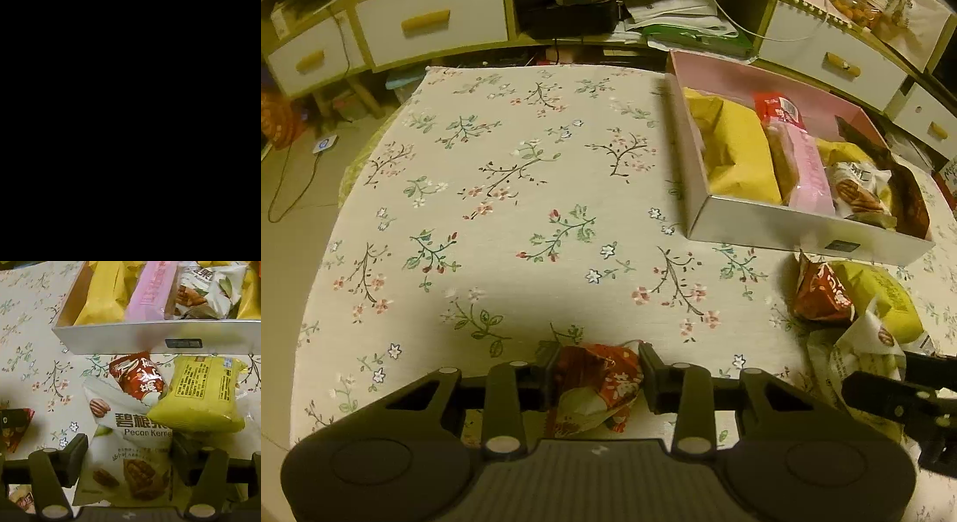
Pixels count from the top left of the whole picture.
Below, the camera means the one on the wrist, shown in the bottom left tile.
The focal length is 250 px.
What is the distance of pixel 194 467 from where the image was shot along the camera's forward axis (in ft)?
0.301

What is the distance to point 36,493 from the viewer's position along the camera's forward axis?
6.4 centimetres

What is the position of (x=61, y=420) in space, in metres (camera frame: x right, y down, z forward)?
(-0.065, 0.028, 0.230)

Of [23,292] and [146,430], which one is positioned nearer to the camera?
[146,430]

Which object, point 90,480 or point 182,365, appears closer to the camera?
point 90,480

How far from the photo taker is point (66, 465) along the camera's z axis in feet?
0.312

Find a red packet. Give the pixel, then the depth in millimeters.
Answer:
(139,378), 195 millimeters

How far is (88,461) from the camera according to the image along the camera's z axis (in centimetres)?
11.6

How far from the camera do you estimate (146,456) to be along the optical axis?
12.0cm

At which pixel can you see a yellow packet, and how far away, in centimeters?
(203, 395), 14.7 centimeters

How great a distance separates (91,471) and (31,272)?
1.358 feet

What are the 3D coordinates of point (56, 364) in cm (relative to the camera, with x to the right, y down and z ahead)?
(-8.1, -2.9, 26.2)

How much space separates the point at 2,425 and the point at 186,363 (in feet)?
0.499

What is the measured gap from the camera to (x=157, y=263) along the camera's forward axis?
227 mm

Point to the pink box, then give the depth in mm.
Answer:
(190, 344), 205 mm

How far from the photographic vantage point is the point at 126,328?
0.672 ft

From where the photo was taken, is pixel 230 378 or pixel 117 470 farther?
pixel 230 378

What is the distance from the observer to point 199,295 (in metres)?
0.177

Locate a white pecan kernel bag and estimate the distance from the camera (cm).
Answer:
(130, 455), 12.0 cm

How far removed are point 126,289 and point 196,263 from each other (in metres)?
0.083
